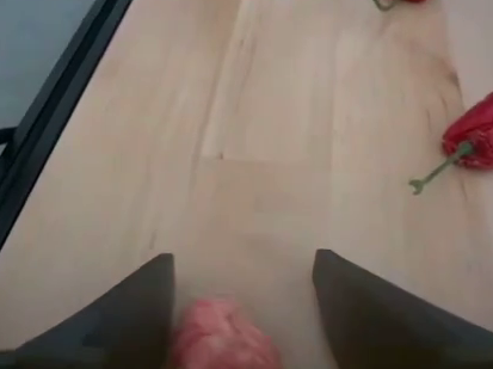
how far is the pink lumpy fruit at (222, 351) away from the gripper tips
Measure in cm. Number only. 3.3
